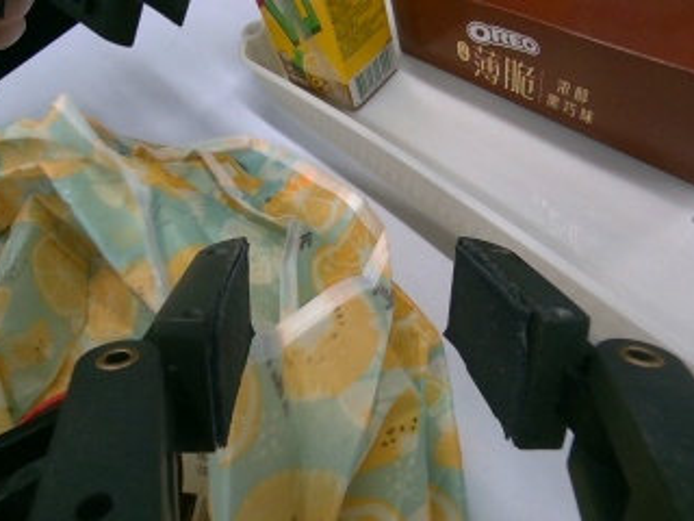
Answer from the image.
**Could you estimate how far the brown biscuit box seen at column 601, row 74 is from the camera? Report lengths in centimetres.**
20.3 centimetres

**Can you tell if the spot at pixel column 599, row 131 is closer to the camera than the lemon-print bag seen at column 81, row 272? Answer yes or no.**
Yes

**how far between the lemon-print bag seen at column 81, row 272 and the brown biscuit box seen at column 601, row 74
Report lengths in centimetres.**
28.8 centimetres

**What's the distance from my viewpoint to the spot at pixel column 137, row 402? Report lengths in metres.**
0.059 metres

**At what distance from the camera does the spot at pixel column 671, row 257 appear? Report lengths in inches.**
7.8 inches

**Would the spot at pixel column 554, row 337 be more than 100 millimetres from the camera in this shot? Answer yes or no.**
No

